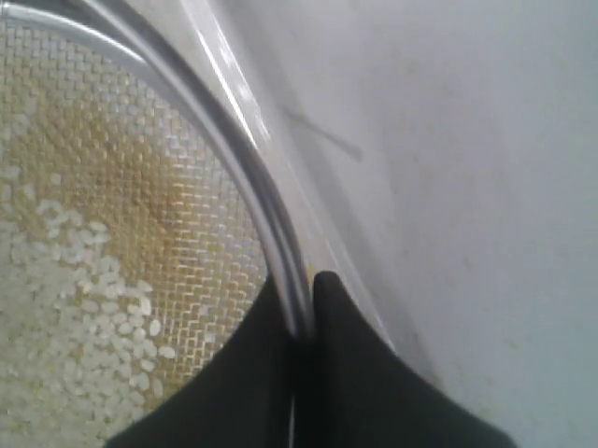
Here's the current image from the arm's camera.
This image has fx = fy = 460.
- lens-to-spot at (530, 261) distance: 6.9 inches
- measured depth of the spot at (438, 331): 7.1 inches
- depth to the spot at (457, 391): 7.0 inches
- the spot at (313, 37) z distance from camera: 7.5 inches
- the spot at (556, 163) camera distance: 6.9 inches
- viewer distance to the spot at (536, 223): 6.9 inches
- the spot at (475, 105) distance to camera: 7.1 inches
